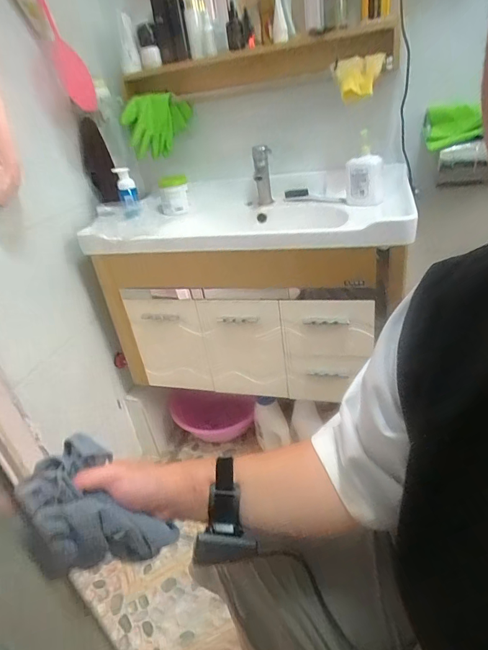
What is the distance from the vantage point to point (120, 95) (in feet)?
3.756

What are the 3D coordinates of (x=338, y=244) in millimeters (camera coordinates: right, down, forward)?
(194, -166, 813)

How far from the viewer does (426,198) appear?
1.126m

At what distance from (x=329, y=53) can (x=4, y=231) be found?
86.0cm

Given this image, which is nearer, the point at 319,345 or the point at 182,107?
the point at 319,345

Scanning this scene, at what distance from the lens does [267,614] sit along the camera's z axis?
1.756ft

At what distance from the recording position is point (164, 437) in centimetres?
140.6

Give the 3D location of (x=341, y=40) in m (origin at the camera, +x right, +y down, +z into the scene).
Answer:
(0.232, -0.677, 0.944)

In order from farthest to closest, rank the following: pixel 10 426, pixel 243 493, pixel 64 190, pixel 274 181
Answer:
pixel 274 181 > pixel 64 190 > pixel 10 426 > pixel 243 493

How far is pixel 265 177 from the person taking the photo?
1143 millimetres

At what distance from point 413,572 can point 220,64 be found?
1190mm

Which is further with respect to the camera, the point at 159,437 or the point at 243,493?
the point at 159,437

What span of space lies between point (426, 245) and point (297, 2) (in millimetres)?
761

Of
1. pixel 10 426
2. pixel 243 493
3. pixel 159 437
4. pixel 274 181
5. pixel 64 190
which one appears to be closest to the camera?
pixel 243 493

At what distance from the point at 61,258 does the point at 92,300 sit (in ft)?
0.517

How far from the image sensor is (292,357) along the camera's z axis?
0.994m

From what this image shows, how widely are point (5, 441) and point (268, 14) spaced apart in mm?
1219

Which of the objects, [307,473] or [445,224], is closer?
[307,473]

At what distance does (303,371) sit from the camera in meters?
1.004

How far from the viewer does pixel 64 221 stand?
3.384 feet

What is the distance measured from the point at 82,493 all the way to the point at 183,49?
3.620 feet

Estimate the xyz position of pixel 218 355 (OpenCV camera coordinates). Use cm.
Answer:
(-6.8, 8.1, 107.2)

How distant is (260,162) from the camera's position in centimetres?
112.7
